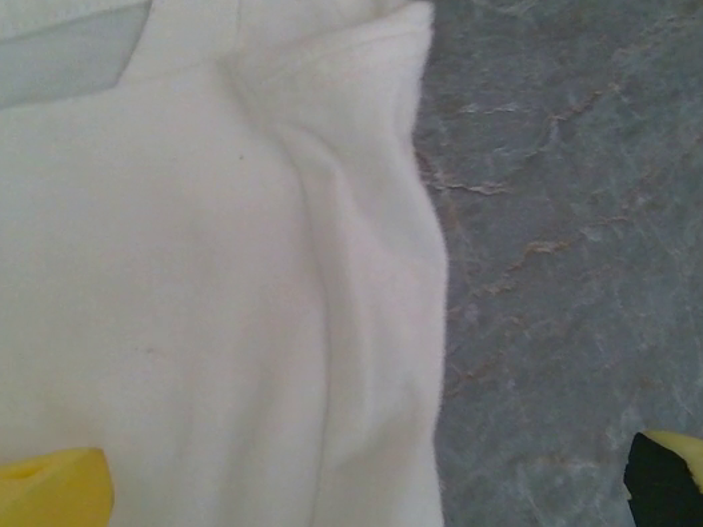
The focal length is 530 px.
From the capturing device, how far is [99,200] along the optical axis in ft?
0.385

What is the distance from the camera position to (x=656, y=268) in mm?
240

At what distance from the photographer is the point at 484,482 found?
172 mm

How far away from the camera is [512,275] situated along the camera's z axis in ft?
0.615

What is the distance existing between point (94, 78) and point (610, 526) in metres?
0.235

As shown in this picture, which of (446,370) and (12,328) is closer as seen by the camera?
(12,328)

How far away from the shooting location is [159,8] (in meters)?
0.128

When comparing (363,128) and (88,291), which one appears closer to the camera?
(88,291)

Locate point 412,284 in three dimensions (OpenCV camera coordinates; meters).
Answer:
(0.019, 0.007, 0.161)

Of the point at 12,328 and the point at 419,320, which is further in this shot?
the point at 419,320

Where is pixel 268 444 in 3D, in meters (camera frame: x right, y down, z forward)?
(-0.021, 0.046, 0.134)

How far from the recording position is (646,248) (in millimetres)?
237

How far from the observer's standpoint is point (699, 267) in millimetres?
263

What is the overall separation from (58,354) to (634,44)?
27.0cm

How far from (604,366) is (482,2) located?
0.494 ft

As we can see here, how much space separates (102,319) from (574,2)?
0.224 m

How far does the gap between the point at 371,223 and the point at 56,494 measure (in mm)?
103

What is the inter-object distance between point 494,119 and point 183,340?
132 millimetres

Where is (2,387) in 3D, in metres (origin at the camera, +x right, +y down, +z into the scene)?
(-0.070, 0.025, 0.105)

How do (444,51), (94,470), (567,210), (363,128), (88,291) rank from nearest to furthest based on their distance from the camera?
(94,470)
(88,291)
(363,128)
(444,51)
(567,210)

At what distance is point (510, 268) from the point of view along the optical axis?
18.7 centimetres

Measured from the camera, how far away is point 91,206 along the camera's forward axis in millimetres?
117

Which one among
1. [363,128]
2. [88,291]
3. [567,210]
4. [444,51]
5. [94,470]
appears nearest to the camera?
[94,470]
